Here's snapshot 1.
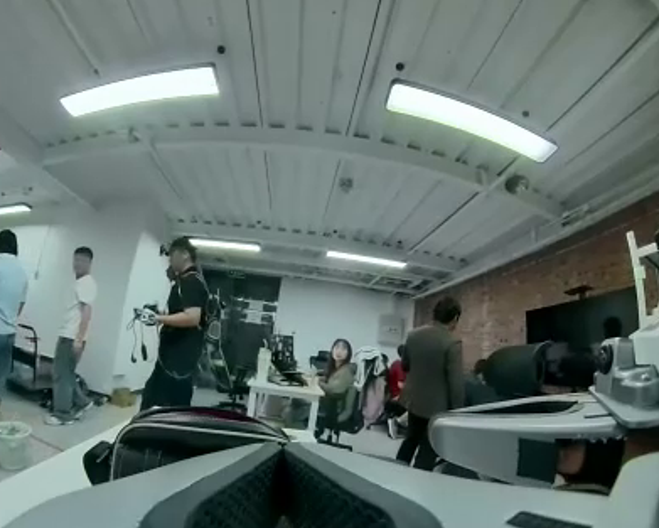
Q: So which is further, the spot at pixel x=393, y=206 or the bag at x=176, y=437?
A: The spot at pixel x=393, y=206
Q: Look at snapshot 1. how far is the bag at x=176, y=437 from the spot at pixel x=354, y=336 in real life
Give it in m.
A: 4.57 metres
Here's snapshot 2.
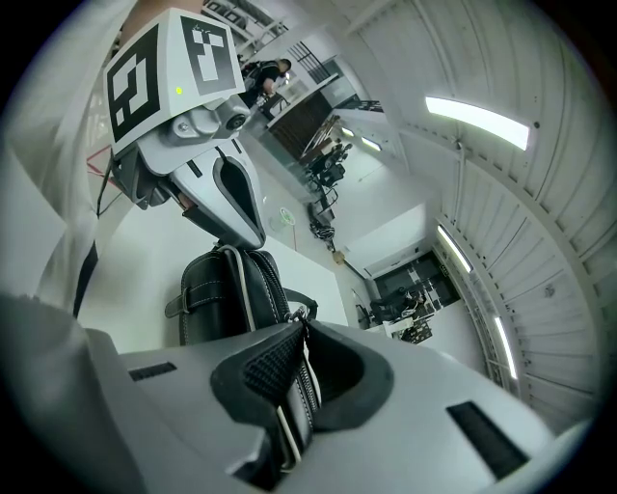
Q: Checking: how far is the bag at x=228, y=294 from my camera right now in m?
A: 0.12 metres
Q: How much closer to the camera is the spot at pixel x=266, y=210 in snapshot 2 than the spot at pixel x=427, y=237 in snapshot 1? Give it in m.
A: 1.56 metres
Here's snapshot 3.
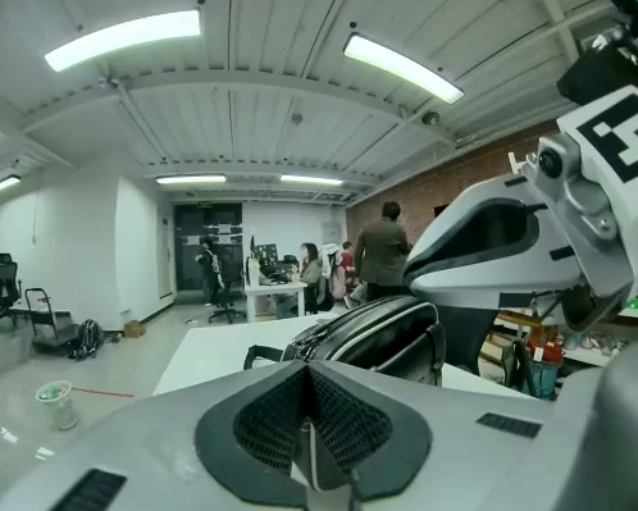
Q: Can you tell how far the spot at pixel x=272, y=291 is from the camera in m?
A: 1.70 metres
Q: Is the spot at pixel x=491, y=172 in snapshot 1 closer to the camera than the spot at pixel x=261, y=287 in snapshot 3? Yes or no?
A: No
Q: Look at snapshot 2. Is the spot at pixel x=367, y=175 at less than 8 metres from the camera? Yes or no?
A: Yes
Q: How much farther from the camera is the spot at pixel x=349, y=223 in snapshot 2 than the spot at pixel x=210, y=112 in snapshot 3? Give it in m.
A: 1.61 metres
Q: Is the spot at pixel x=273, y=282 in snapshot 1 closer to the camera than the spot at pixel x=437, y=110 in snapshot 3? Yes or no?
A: No
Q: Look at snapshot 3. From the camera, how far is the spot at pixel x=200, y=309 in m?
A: 3.49 metres
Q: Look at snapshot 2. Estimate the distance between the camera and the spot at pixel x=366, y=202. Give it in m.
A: 3.37 metres
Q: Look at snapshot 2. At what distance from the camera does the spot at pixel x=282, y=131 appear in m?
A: 3.68 metres
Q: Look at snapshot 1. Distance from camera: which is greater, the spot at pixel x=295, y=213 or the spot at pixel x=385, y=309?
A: The spot at pixel x=385, y=309
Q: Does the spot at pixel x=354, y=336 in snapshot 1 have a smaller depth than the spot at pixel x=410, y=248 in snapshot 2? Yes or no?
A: No
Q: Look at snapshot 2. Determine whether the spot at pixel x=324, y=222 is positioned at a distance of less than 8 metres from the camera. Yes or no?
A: Yes
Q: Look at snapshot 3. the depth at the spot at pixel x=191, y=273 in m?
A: 4.20 metres
